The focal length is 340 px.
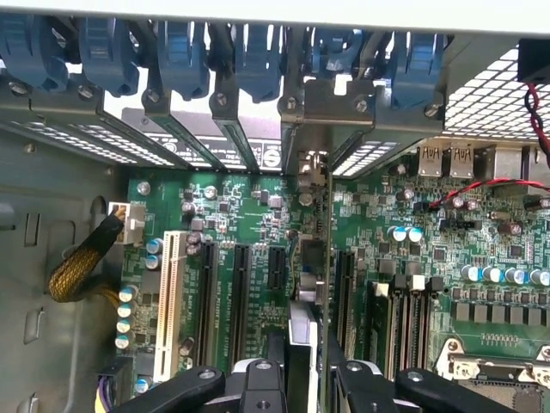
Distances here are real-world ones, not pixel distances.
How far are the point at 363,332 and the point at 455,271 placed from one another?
6.7 cm

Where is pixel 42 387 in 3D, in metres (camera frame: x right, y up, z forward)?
(-0.107, -0.082, 0.155)

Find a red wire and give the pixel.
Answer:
[482, 182]

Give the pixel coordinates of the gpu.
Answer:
[311, 266]

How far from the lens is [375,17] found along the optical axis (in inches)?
2.27

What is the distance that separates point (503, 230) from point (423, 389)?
146 millimetres

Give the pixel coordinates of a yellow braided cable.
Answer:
(76,266)

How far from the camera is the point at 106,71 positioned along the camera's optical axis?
3.48 inches

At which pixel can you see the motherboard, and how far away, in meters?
(429,224), 0.205 meters

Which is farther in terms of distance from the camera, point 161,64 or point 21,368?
point 21,368

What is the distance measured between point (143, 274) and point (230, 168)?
0.273ft

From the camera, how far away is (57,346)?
6.44 inches

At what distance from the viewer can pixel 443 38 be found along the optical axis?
0.08 metres

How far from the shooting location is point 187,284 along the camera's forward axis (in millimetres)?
206

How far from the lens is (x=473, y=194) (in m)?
0.20

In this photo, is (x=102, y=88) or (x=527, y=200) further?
(x=527, y=200)

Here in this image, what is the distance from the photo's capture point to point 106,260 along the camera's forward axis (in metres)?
0.19

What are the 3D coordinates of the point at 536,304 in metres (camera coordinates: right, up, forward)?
(0.158, -0.056, 0.201)

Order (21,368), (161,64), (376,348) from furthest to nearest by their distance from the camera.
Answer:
(376,348)
(21,368)
(161,64)

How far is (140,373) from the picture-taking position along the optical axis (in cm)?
20.0

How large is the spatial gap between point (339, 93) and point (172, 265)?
0.456 feet
